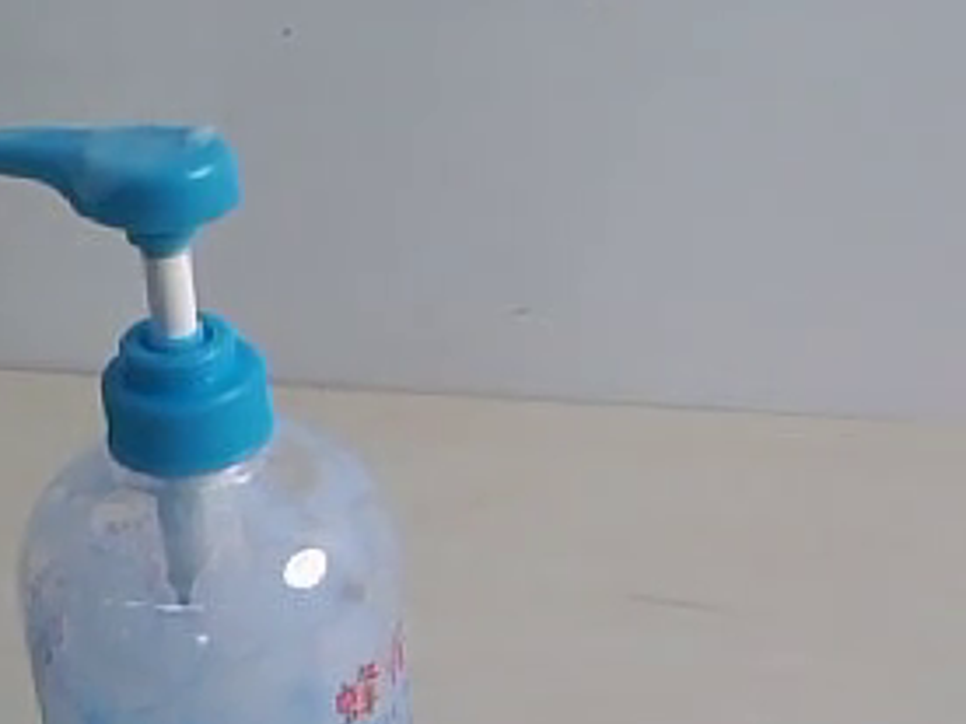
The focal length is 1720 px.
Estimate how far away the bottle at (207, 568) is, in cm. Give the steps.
True size: about 8.4 cm
Endpoints: (21, 597), (394, 541)
Size in the image = sqrt((394 - 21)^2 + (597 - 541)^2) = 377 px
Depth = focal length * true size / size in the image = 1720 * 8.4 / 377 = 38.3 cm
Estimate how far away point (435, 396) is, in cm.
77.0
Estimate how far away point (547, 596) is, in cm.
64.0
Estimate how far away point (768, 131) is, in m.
0.663
